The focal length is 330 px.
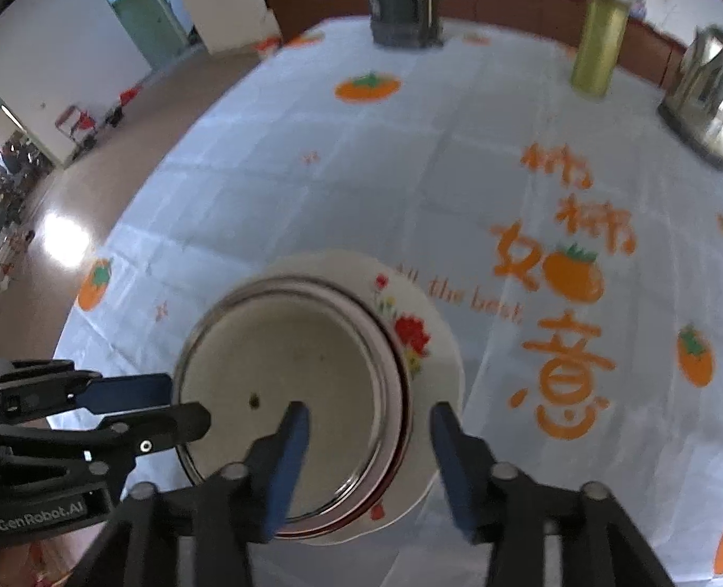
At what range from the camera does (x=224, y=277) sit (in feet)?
0.903

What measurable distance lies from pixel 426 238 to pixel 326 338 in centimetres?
13.6

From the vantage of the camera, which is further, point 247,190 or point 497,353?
point 247,190

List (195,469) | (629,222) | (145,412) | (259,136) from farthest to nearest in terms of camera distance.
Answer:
(259,136)
(629,222)
(195,469)
(145,412)

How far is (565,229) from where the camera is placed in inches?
9.15

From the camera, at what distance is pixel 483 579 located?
0.137 metres

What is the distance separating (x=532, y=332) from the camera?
0.667 feet

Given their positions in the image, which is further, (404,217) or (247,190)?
(247,190)

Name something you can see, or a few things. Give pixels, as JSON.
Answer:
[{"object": "shiny steel kettle", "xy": [714, 95]}, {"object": "green tumbler", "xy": [601, 44]}]

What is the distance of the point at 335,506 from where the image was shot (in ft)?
0.379

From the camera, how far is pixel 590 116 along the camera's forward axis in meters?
0.294

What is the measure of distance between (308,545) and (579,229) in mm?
328

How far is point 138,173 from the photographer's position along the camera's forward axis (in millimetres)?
1901

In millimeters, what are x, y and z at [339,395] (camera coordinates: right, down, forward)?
(-10, 48, 146)

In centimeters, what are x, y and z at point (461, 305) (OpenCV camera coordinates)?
(7.1, 0.8, 22.2)

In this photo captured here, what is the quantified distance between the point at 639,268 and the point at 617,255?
0.087 ft

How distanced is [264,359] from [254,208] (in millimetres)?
195

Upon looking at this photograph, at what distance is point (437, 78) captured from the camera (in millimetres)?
361
